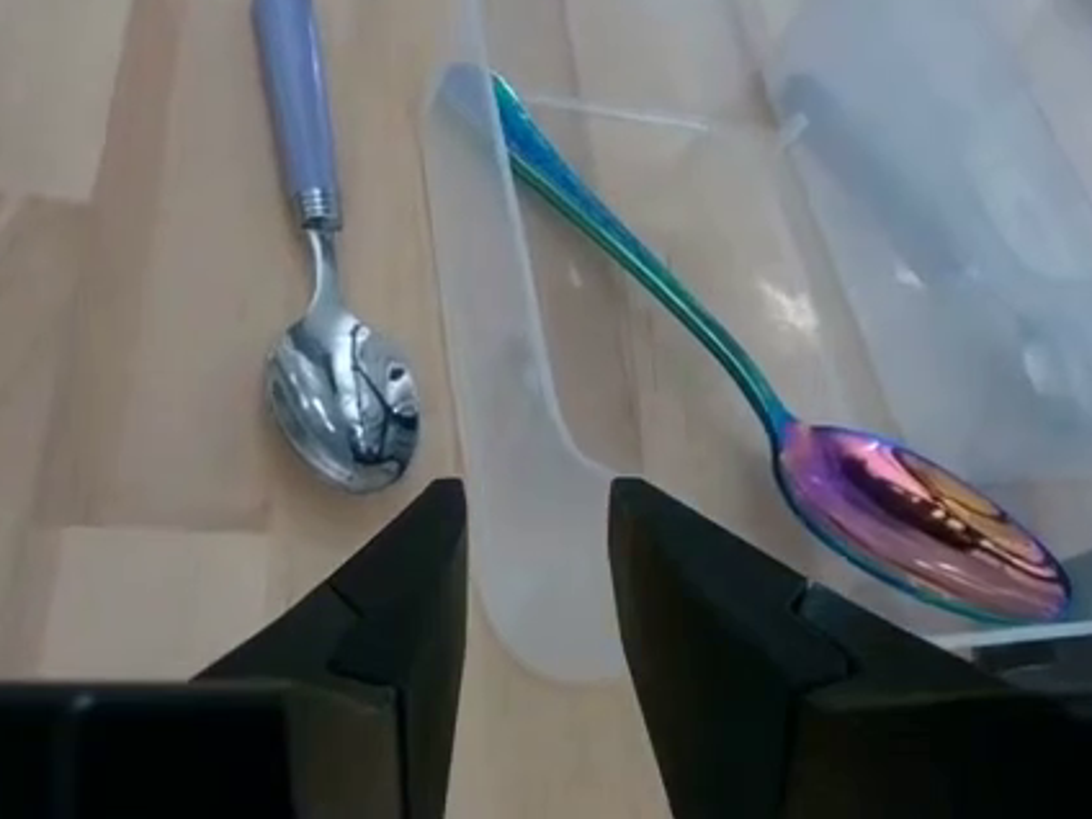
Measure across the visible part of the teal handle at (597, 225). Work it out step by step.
Real span ≈ 12.3 cm
Endpoints: (497, 113), (782, 432)
Span in pixels = sqrt((782 - 497)^2 + (432 - 113)^2) = 428 px
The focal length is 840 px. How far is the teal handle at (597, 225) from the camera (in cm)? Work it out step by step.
Depth = focal length * real span / span in pixels = 840 * 12.3 / 428 = 24.1 cm
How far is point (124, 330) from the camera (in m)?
0.189
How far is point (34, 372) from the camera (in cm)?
17.8
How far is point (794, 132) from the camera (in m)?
0.308
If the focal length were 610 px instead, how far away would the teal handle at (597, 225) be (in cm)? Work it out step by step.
Depth = focal length * real span / span in pixels = 610 * 12.3 / 428 = 17.5 cm
